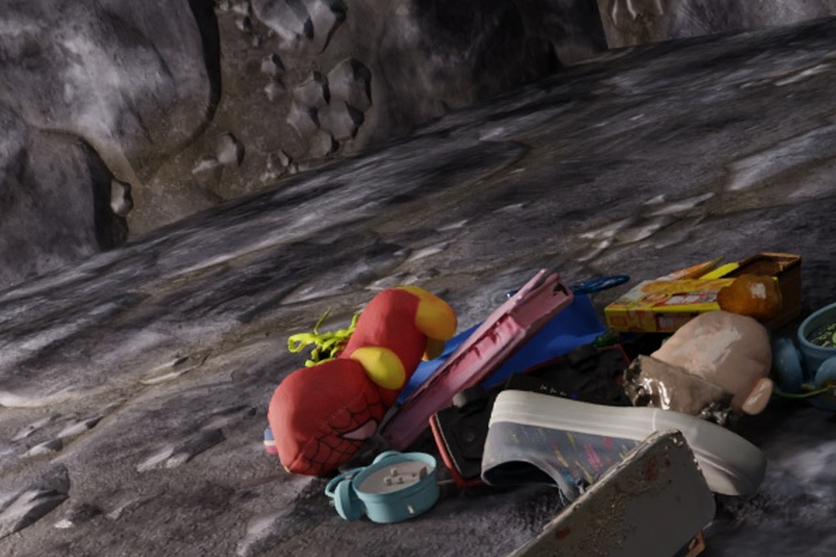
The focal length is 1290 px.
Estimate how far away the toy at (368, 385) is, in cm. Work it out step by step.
Edge pixels: (277, 458), (446, 302)
True span ≈ 22.1 cm
Span in pixels = √((446 - 277)² + (458 - 302)²) = 230 px
Distance = focal length · true span / span in pixels = 1290 · 22.1 / 230 = 124.0 cm
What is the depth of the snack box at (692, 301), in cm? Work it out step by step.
Edge pixels: (604, 309), (780, 301)
True span ≈ 16.5 cm
Span in pixels = √((780 - 604)² + (309 - 301)²) = 176 px
Distance = focal length · true span / span in pixels = 1290 · 16.5 / 176 = 120.9 cm
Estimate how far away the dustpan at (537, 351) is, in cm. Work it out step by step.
Edge pixels: (399, 398), (601, 312)
True span ≈ 22.8 cm
Span in pixels = √((601 - 399)² + (398 - 312)²) = 220 px
Distance = focal length · true span / span in pixels = 1290 · 22.8 / 220 = 133.7 cm
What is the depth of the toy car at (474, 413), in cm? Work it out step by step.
Edge pixels: (440, 457), (626, 356)
True span ≈ 18.6 cm
Span in pixels = √((626 - 440)² + (457 - 356)²) = 212 px
Distance = focal length · true span / span in pixels = 1290 · 18.6 / 212 = 113.2 cm
